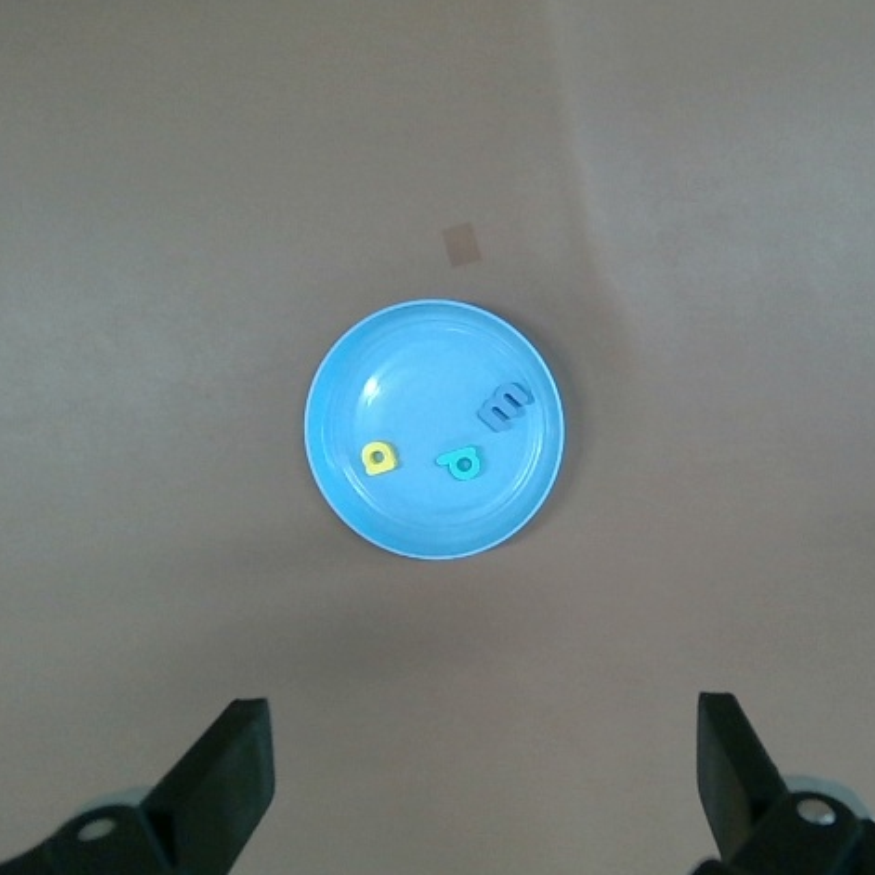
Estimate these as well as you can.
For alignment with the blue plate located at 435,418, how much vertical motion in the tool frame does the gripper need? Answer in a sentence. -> Go 4.1 cm up.
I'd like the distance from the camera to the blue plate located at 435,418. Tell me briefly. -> About 56.6 cm.
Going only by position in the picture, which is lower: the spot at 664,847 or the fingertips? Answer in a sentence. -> The spot at 664,847 is lower in the picture.
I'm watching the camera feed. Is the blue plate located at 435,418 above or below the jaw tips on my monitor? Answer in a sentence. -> In the shot, the blue plate located at 435,418 is above the jaw tips.
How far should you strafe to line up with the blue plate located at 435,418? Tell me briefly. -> From here, 6.7 cm to the left.
